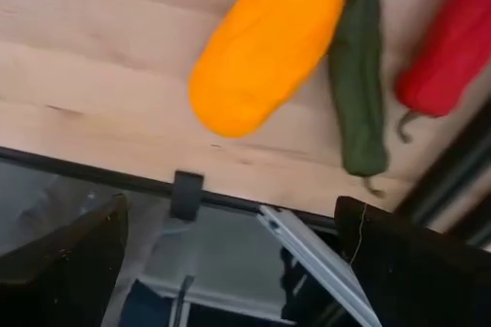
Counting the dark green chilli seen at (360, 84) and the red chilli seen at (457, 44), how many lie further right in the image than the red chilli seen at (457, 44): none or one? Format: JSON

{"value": "none"}

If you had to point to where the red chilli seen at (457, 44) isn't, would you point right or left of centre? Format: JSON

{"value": "left"}

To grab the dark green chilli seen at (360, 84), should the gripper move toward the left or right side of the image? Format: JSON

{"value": "right"}

